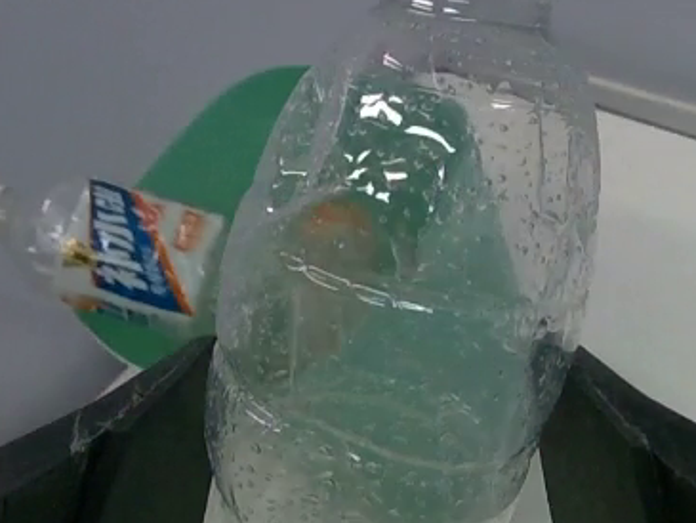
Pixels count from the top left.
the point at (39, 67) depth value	63.9 cm.
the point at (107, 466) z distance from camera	9.3 cm.
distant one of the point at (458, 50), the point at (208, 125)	The point at (208, 125).
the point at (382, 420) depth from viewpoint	11.1 cm.
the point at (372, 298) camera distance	10.9 cm.
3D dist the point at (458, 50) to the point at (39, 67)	60.2 cm.
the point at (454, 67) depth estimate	11.7 cm.
